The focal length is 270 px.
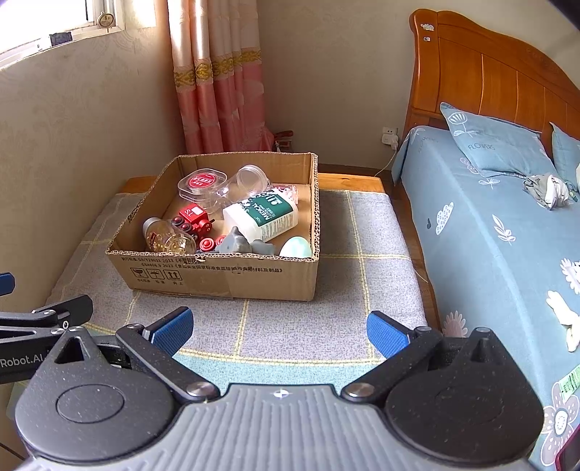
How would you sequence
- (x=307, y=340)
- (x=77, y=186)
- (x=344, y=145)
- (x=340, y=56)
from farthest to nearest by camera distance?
1. (x=344, y=145)
2. (x=340, y=56)
3. (x=77, y=186)
4. (x=307, y=340)

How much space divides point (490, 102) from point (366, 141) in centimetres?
75.1

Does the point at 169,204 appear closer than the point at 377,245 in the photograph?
No

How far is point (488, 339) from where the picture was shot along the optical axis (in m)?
0.071

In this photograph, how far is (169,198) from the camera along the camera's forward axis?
1.429 ft

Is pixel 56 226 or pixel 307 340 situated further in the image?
pixel 56 226

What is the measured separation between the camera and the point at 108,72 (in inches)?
15.49

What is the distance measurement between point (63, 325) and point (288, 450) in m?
0.140

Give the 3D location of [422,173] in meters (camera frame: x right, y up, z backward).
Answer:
(0.575, 0.307, -0.967)

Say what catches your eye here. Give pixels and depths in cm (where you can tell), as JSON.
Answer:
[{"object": "blue sheet", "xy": [508, 224], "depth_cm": 57.9}, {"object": "grey checked mat", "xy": [362, 261], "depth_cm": 36.6}, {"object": "cardboard box", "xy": [225, 278], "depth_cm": 29.3}, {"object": "pale green egg", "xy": [295, 248], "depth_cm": 31.1}, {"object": "clear jar", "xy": [250, 177]}, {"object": "grey toy", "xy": [239, 245], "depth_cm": 28.2}]

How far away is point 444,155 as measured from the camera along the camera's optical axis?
0.850 m

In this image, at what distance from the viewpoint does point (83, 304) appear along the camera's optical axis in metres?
0.136

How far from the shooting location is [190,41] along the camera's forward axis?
52.7cm

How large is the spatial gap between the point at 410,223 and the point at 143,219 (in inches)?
43.06

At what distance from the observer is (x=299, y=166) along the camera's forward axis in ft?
1.493

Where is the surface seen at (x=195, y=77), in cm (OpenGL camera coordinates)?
(-23.8, 47.1, -60.9)

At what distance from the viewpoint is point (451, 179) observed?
29.48 inches

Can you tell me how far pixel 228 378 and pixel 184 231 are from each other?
0.642ft
